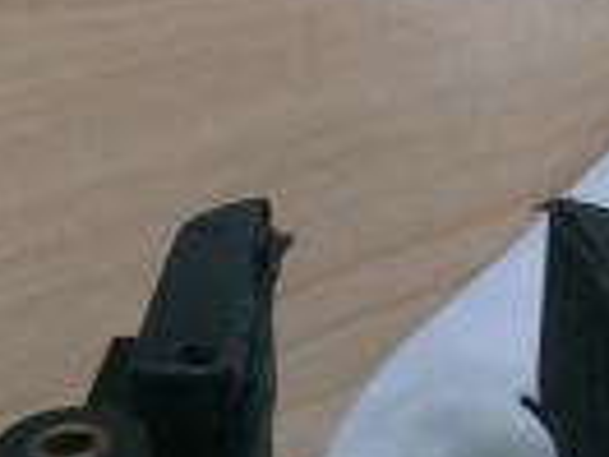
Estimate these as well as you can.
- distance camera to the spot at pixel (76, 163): 0.200 metres.
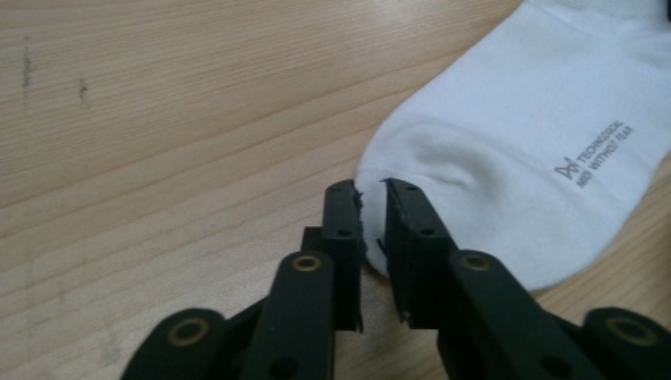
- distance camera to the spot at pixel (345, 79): 0.139 metres.
